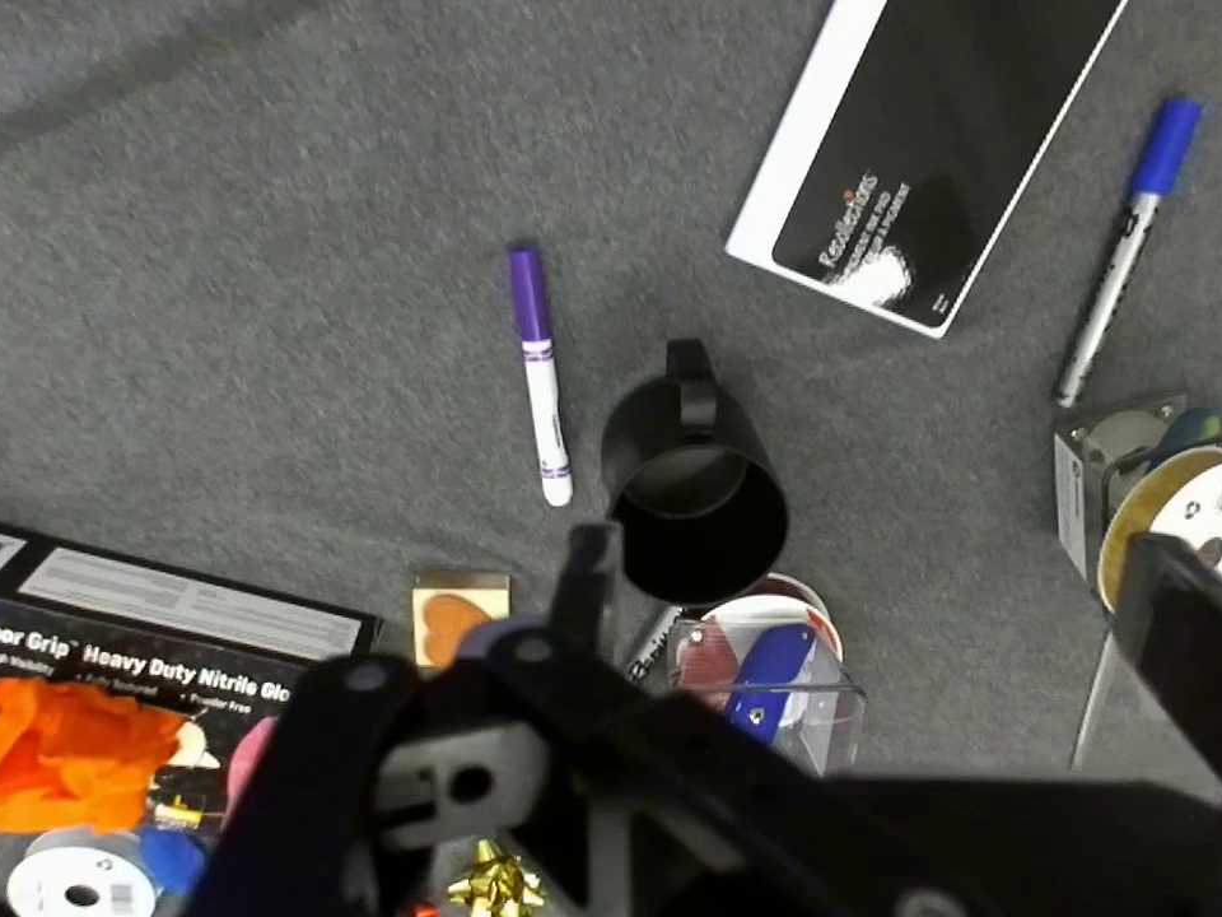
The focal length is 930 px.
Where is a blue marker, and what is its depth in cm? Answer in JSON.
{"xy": [1183, 110], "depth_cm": 45.3}
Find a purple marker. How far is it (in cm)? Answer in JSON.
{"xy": [521, 256], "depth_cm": 45.0}
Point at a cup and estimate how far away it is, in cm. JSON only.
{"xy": [696, 498], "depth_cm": 49.2}
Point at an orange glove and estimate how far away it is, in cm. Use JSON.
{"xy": [69, 743], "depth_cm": 43.0}
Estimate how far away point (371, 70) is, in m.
0.420
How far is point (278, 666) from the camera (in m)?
0.491
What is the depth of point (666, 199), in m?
0.458
